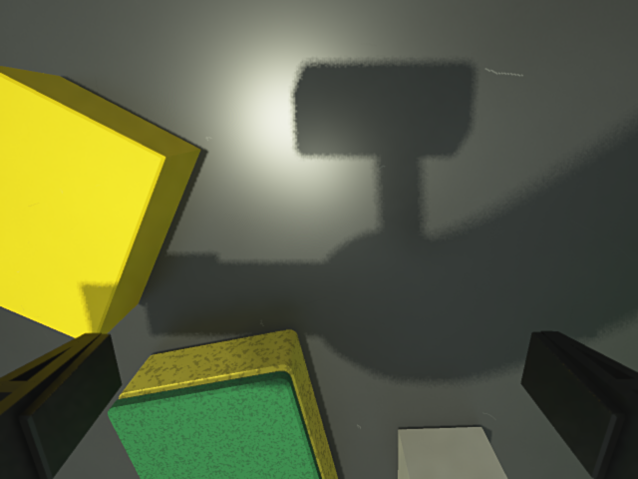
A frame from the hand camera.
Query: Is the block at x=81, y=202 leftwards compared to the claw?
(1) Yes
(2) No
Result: (1)
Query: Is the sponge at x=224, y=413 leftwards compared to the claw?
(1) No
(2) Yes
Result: (2)
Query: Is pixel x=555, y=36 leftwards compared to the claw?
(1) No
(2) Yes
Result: (1)
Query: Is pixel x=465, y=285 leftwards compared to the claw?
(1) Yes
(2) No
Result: (2)
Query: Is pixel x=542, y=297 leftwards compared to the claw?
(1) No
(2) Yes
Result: (1)
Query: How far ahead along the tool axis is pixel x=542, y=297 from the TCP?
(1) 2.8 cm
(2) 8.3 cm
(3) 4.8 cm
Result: (3)
